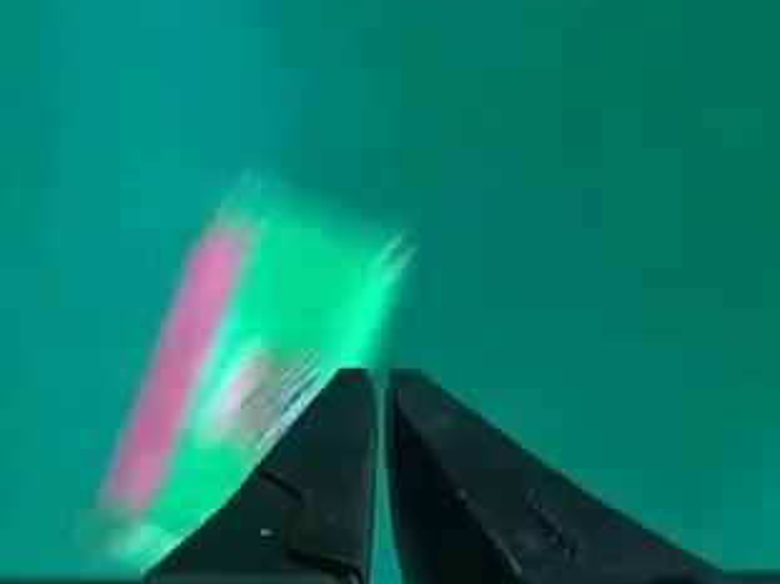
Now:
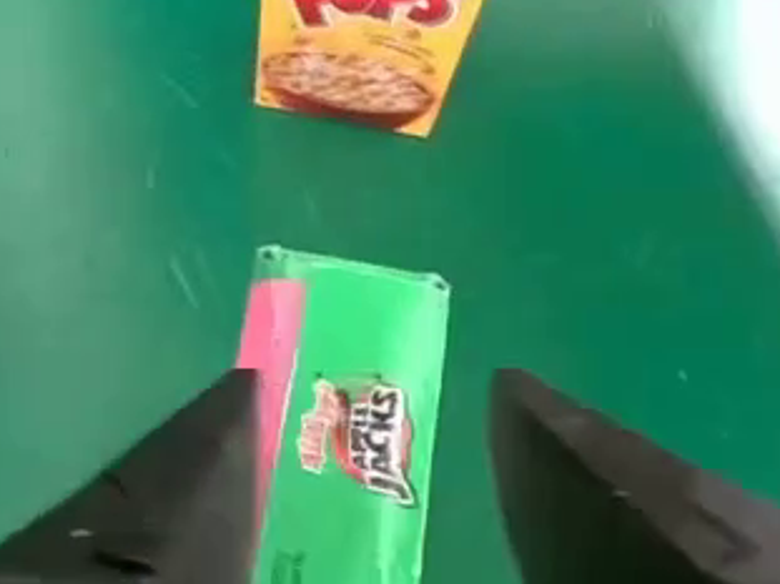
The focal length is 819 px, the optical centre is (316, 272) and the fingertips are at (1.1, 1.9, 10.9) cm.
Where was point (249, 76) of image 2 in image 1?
out of view
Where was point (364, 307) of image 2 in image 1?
[305, 280]
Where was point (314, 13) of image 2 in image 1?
out of view
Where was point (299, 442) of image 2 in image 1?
[220, 400]
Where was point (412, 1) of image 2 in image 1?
out of view
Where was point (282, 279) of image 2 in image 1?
[229, 234]
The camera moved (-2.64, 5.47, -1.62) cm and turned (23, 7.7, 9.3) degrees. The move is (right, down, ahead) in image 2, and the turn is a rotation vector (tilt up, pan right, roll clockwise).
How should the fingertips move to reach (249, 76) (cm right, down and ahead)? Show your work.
Same point in image 1: out of view, so can't triangulate
Estimated depth: about 33.3 cm
Right of the camera = (x - centre x) * depth / focal length = (249 - 316) * 33.3 / 819 = -2.7 cm
Down from the camera = (y - centre y) * depth / focal length = (76 - 272) * 33.3 / 819 = -8.0 cm
Offset = (right, down, depth) - fingertips = (-2.7, -8.0, 33.3) - (1.1, 1.9, 10.9) = (-3.8, -9.9, 22.4) cm
Would closing now pinch that exact spot? no
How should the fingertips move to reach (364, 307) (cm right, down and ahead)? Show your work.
Same point in image 1: (305, 280)
Lens distortion: small
With the camera's turn undone = (305, 280) rotated by (-23, -7.7, -9.3) degrees = (217, 642)
Shift in y = 642 - 307 = 335 px
Pixels from centre = 642 - 272 = 370 px
Depth = (focal length * move down - pixels from centre * move ahead) / shift = (819 * 5.47 - 370 * (-1.62)) / 335 = (4479.93 - (-599.4)) / 335 = 5079.33 / 335 = 15.2 cm
Right of the camera = (x - centre x) * depth / focal length = (364 - 316) * 15.2 / 819 = 0.9 cm
Down from the camera = (y - centre y) * depth / focal length = (307 - 272) * 15.2 / 819 = 0.6 cm
Offset = (right, down, depth) - fingertips = (0.9, 0.6, 15.2) - (1.1, 1.9, 10.9) = (-0.2, -1.3, 4.3) cm
Would closing now pinch that exact spot? no
